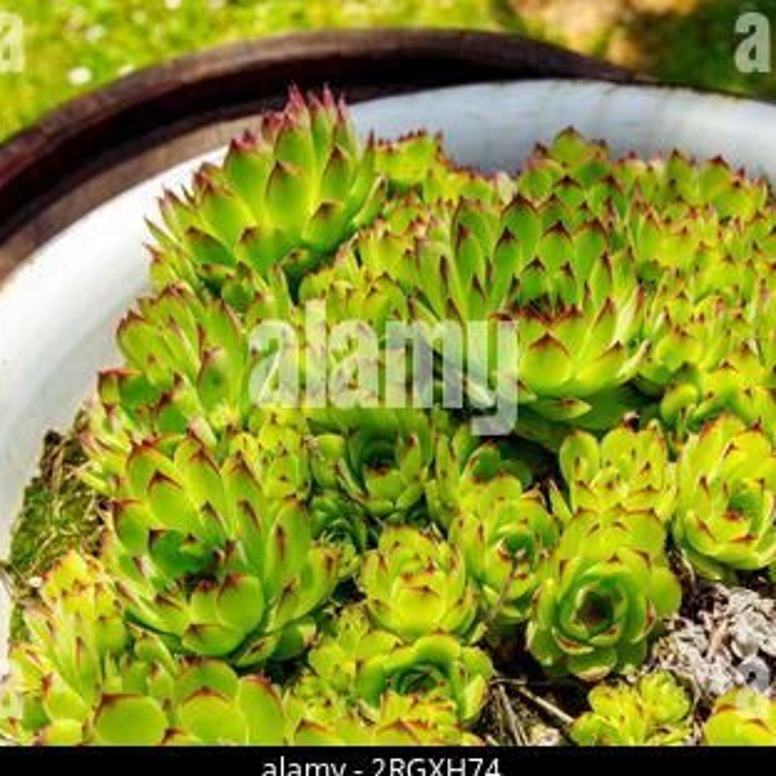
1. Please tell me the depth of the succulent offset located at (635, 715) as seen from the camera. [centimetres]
54.7 centimetres
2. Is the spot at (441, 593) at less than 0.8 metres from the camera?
yes
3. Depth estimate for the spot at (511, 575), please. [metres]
0.561 metres
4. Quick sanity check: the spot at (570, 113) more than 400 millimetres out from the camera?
yes
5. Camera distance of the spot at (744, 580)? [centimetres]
59.4 centimetres
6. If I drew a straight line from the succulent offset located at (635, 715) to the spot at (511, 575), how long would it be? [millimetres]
55 millimetres
